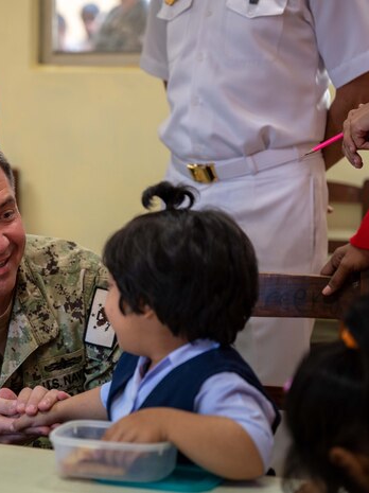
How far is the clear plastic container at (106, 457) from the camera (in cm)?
133.1
